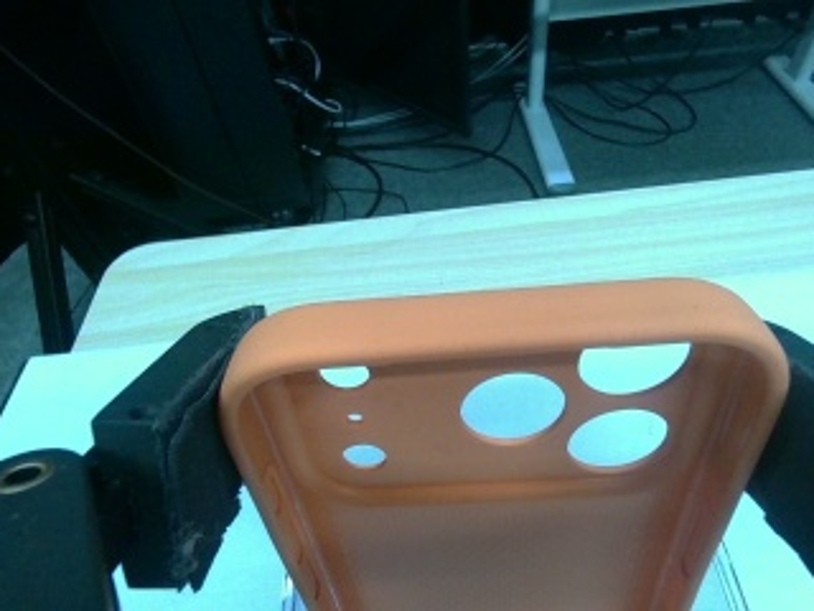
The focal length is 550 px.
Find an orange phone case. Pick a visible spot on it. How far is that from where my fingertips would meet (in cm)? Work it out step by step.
Where the fingertips would meet: pixel (482, 342), depth ≈ 11.4 cm
Orange phone case: pixel (441, 512), depth ≈ 9.5 cm
Ahead = object depth - fingertip depth = 9.5 - 11.4 = -1.9 cm
Right of the fingertips ≈ -0.8 cm
Down from the fingertips ≈ 2.8 cm
Distance = √(ahead² + right² + down²) = √((-1.9)² + (-0.8)² + 2.8²) = 3.5 cm
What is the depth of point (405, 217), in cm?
34.8
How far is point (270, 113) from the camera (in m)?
1.164
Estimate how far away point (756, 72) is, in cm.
162.5
